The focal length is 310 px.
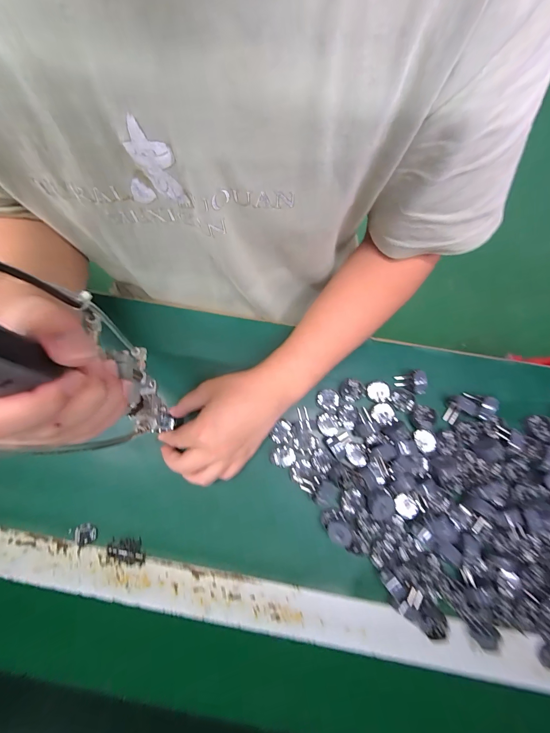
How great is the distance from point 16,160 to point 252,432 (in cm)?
29.6

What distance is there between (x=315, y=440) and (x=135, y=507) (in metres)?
0.225

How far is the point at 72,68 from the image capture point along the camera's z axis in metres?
0.175

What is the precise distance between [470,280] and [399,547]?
1482 millimetres

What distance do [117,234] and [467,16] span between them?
284mm

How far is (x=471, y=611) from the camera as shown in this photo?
0.318 m

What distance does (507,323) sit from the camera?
1260 mm

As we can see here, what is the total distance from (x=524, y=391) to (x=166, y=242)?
17.46 inches

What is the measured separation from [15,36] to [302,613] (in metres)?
0.498

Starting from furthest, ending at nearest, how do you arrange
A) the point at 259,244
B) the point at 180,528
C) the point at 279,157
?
1. the point at 180,528
2. the point at 259,244
3. the point at 279,157

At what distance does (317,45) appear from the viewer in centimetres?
16.1

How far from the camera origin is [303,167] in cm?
21.8

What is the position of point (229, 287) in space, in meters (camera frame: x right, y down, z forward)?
(-0.051, -0.089, 0.350)

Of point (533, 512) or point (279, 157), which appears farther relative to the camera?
point (533, 512)

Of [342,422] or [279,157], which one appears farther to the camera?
[342,422]

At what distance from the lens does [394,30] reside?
15.7 cm

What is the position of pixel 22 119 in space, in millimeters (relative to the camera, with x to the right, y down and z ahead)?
(-162, -158, 201)

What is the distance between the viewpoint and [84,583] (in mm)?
342

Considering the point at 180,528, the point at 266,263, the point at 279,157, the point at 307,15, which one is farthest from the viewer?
the point at 180,528

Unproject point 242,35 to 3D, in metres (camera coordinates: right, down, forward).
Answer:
(-0.016, -0.166, 0.157)

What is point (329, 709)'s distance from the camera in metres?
0.401

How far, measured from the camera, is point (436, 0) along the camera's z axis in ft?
0.487
